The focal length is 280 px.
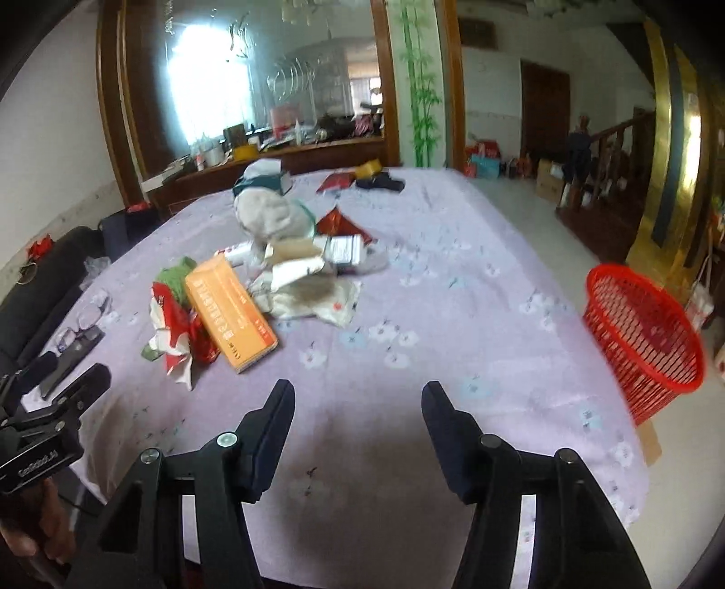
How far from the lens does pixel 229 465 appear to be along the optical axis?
0.06 meters

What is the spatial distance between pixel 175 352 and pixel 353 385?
0.15 meters

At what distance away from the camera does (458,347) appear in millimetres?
225

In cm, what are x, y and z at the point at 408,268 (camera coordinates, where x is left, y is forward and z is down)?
(-6.2, 32.8, -5.4)

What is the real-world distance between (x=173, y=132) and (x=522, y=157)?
4.57 metres

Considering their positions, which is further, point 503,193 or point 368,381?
point 503,193

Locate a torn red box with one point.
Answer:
[176,331]

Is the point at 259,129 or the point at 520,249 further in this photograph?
the point at 259,129

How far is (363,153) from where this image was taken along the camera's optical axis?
35.40 inches

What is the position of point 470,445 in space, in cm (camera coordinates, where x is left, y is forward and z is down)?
(-3.4, 7.2, 4.0)

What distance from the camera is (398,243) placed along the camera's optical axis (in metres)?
0.38

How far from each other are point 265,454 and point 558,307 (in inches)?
11.63

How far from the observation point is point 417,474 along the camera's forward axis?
14.7 cm

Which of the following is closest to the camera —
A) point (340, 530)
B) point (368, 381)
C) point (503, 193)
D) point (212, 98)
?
point (340, 530)

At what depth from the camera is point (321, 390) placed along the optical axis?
21.0 centimetres

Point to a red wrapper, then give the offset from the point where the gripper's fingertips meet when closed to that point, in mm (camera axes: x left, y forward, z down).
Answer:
(340, 224), offset (21, 182, -140)

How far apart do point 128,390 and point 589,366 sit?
1.496 ft

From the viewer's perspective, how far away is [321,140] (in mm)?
859

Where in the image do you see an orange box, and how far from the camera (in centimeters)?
[230,313], 22.6 centimeters

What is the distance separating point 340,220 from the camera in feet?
1.02

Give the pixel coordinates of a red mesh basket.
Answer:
(643, 335)
